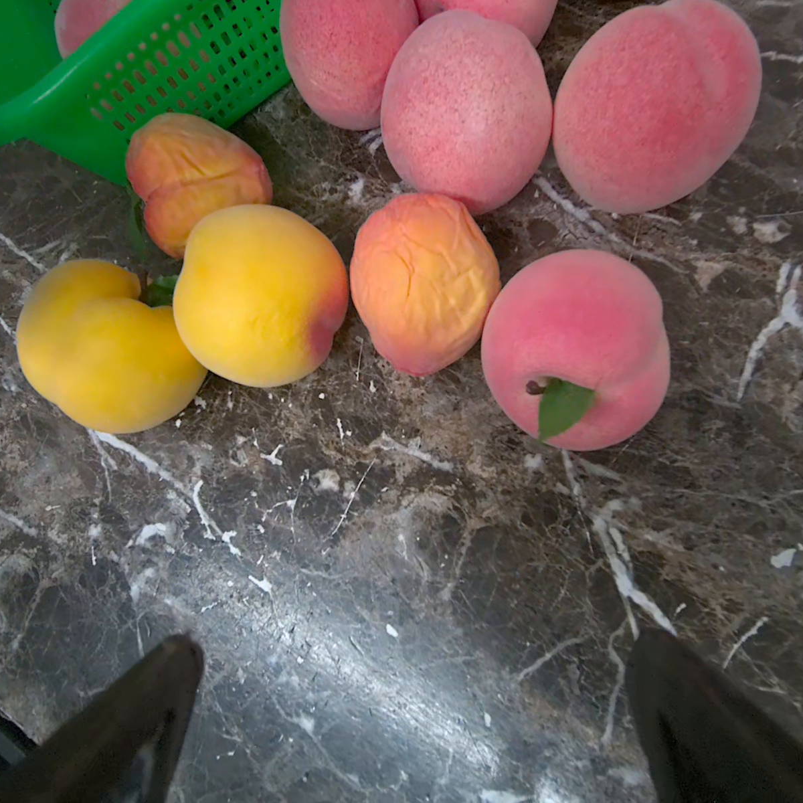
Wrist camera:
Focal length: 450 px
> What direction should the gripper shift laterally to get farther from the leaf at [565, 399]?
left
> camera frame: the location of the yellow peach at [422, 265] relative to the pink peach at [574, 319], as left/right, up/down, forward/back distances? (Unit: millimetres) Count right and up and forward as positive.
(-55, 23, 19)
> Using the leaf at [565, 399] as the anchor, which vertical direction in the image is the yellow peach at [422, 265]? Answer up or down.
up
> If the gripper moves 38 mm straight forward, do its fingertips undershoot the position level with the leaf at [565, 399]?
Yes
